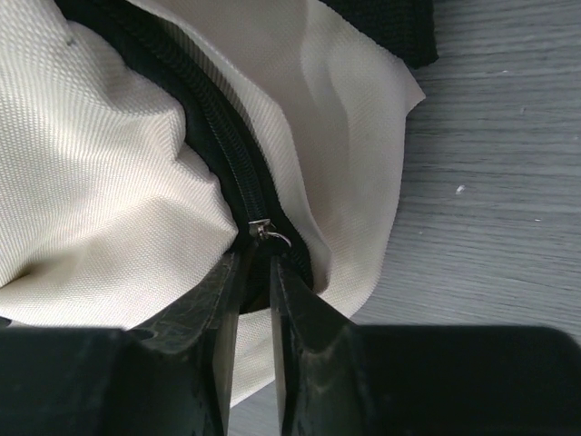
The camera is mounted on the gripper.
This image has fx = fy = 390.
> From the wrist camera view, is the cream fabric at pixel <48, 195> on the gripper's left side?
yes
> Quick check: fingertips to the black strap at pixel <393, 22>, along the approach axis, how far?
around 3.5 centimeters
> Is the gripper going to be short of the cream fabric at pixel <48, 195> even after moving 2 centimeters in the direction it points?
no
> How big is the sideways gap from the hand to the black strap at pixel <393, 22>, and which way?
right by 4.2 centimeters
